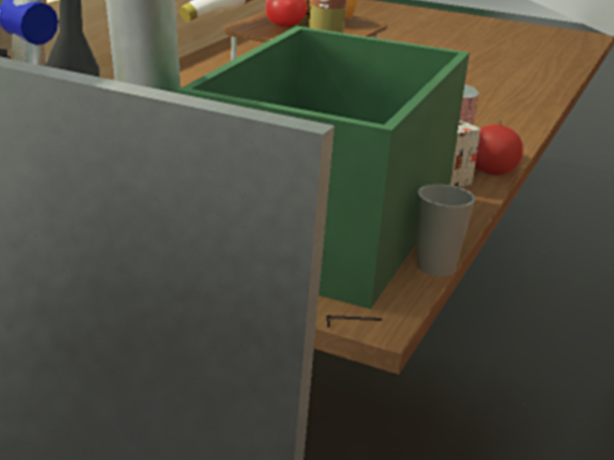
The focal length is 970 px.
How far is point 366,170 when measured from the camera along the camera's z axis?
3.522ft

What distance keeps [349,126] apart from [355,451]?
3.189ft

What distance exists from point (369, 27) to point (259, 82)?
1.189 ft

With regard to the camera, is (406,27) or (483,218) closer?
(483,218)

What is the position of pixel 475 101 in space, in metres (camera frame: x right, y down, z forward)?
(0.271, -0.208, 1.582)

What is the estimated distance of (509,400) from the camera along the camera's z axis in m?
2.075

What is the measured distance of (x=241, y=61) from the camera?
125.2 cm

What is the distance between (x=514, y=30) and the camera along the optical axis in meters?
2.490

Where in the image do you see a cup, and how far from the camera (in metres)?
(441, 227), 1.193 metres

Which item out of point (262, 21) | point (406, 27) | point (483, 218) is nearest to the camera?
point (483, 218)

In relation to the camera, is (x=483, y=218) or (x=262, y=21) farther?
(x=262, y=21)

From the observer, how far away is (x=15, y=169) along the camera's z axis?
75.9cm

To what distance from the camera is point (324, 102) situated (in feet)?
4.805

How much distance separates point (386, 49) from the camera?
139.8cm

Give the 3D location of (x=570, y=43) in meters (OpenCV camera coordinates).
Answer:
(0.638, -0.454, 2.398)

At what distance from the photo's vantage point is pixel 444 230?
1.195 metres

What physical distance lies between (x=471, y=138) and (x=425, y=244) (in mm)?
317

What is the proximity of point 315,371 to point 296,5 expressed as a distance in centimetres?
86.8
